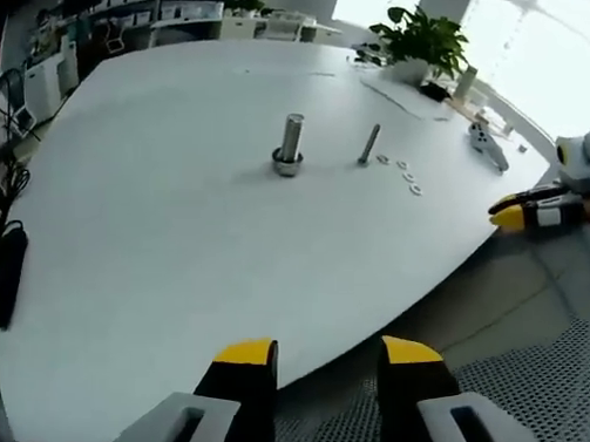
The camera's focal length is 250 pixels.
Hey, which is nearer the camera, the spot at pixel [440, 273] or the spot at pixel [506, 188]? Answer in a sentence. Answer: The spot at pixel [440, 273] is the nearer one.
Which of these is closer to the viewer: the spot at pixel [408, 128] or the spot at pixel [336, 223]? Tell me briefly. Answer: Closer: the spot at pixel [336, 223]
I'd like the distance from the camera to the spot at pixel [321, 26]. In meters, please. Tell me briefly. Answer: Around 2.535 m.
